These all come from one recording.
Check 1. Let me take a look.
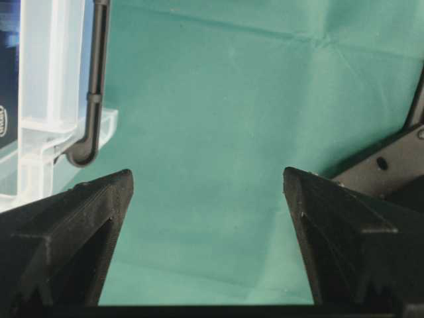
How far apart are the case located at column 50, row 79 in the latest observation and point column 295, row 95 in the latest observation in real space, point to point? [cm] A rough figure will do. 22
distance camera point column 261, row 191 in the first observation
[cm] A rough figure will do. 40
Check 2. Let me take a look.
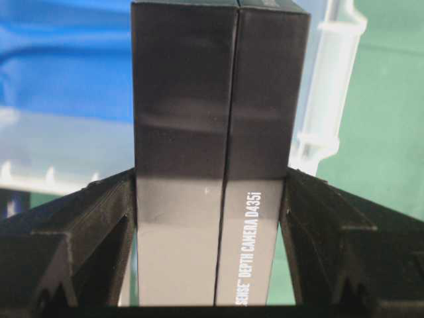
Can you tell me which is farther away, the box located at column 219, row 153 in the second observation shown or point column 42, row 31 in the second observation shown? point column 42, row 31 in the second observation shown
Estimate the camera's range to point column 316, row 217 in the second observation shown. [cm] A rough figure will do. 11
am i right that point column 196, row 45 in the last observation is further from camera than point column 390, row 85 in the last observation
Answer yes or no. No
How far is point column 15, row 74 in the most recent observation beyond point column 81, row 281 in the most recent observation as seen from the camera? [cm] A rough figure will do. 28
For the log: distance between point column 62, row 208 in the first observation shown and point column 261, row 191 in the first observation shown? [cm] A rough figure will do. 31
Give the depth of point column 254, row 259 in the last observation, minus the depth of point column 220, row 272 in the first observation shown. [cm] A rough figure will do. -28
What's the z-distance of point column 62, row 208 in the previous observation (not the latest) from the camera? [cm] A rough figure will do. 11
